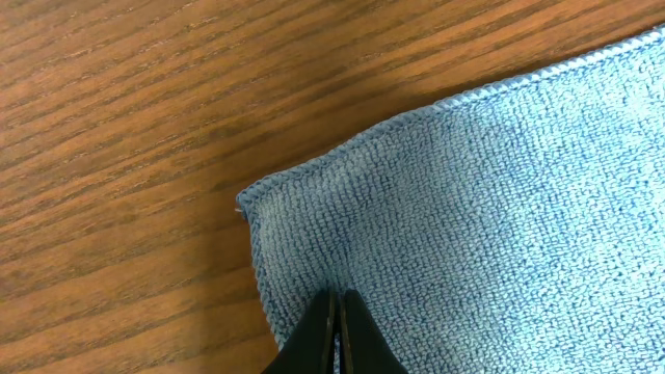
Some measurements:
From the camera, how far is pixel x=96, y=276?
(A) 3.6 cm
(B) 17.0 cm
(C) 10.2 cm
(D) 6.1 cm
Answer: C
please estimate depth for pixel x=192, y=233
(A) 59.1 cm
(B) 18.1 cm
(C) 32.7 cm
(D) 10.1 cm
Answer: D
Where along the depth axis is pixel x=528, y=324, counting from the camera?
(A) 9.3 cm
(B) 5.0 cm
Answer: A
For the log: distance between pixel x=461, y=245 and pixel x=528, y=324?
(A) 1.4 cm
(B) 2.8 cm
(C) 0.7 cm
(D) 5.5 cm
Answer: B
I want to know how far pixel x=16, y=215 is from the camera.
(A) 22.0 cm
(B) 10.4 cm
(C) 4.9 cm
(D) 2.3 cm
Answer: B
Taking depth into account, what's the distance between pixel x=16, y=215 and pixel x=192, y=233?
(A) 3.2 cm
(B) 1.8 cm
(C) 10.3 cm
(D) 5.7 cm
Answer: D
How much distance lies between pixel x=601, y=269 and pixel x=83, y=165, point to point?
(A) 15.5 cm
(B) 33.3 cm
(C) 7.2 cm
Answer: A
